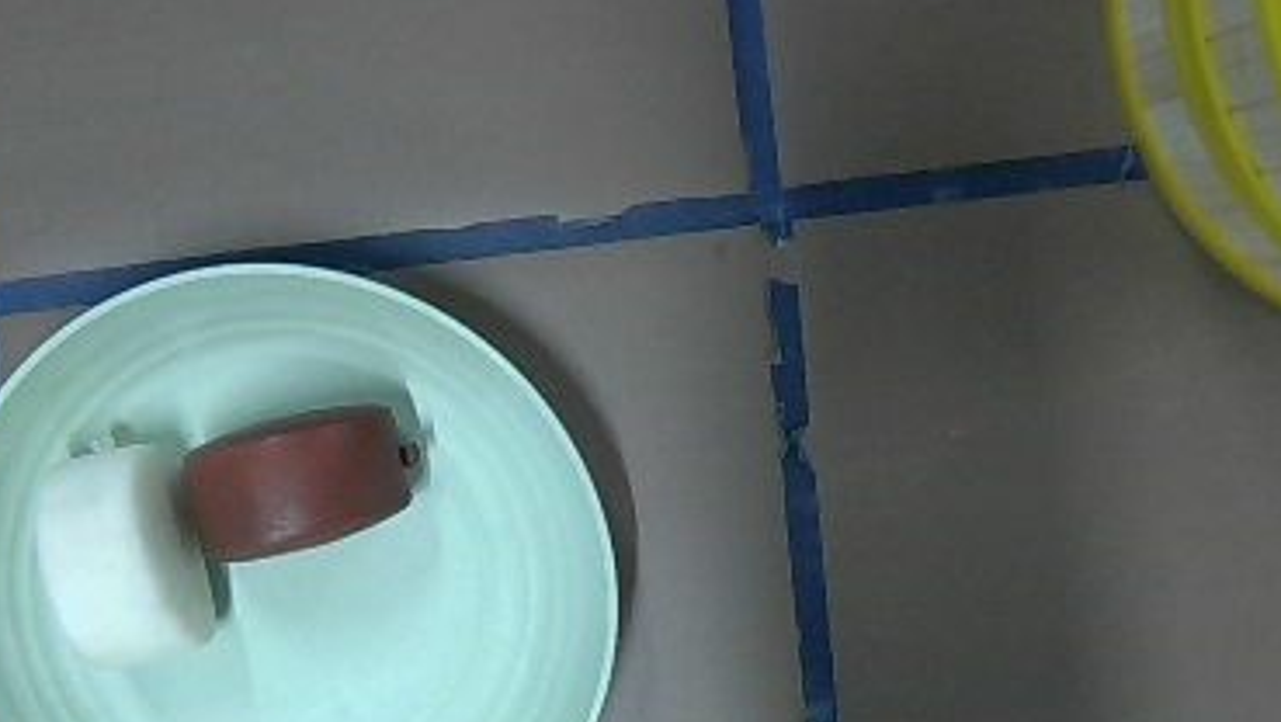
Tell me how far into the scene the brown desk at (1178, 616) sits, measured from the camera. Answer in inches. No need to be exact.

That's 20 in.

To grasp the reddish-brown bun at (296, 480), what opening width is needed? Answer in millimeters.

Maybe 35 mm.

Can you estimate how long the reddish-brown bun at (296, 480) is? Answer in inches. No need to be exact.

I make the reddish-brown bun at (296, 480) about 3 in.

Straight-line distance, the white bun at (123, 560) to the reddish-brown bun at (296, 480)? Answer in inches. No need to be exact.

My estimate is 2 in.

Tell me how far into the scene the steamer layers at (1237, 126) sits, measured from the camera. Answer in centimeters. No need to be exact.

It's about 39 cm away.

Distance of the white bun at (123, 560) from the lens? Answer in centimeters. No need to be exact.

It's 45 cm away.

